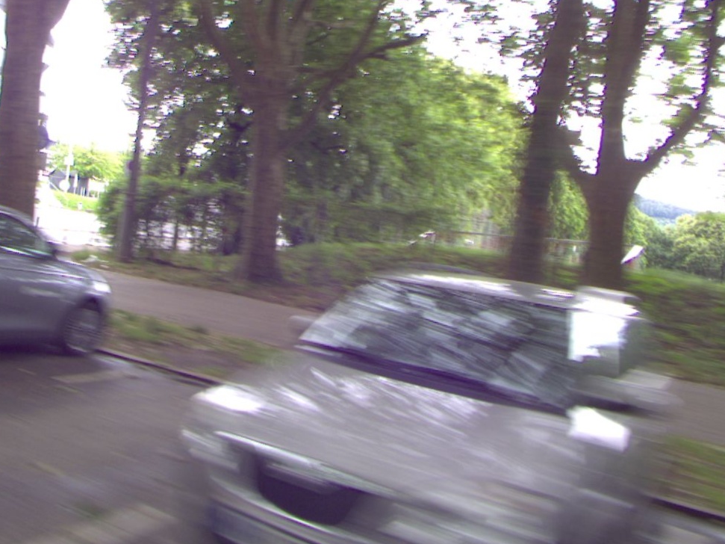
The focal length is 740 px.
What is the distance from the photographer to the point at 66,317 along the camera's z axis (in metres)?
7.41

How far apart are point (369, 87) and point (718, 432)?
1646 centimetres

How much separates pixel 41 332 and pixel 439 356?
14.1ft

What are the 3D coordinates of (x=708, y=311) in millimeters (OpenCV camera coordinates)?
(6051, 638, 14438)

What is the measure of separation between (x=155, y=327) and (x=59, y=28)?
14.4 ft

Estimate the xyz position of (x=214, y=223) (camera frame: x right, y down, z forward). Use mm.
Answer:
(-3710, -1163, 18096)

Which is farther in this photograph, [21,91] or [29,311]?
[21,91]

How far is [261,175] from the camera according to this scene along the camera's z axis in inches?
632

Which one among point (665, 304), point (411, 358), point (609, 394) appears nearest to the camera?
point (609, 394)

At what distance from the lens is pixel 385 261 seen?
65.7 feet

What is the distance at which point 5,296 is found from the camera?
667 centimetres

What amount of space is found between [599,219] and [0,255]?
10319 millimetres

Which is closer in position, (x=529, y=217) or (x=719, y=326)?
(x=529, y=217)

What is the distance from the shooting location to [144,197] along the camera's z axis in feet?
60.8

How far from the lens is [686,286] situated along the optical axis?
1838 cm

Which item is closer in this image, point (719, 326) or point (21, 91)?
point (21, 91)

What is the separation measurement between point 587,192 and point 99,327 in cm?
933

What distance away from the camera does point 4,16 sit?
9.36 m

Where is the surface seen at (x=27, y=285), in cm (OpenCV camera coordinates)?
(-329, 14, 684)

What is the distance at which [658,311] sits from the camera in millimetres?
17129

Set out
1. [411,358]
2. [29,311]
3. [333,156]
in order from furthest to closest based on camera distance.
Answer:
[333,156]
[29,311]
[411,358]

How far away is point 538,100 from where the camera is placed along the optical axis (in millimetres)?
6869

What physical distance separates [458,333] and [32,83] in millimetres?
7502
